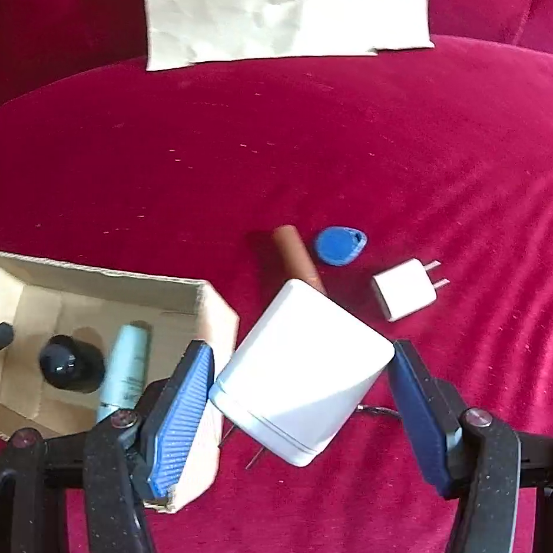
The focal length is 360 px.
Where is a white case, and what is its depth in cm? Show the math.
Position in the image: (307, 364)
Opposite edges: (245, 336), (353, 412)
Size in the image = √((353 − 245)² + (412 − 336)²) = 132 px
Real size ≈ 4.1 cm
Distance = focal length × real size ÷ size in the image = 360 × 4.1 ÷ 132 = 11.2 cm
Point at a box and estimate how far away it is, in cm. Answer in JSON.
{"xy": [45, 297], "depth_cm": 24.0}
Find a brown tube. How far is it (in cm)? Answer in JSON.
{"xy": [287, 239], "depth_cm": 23.6}
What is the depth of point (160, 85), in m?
0.328
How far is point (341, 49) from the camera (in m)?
0.325
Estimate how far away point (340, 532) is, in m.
0.174
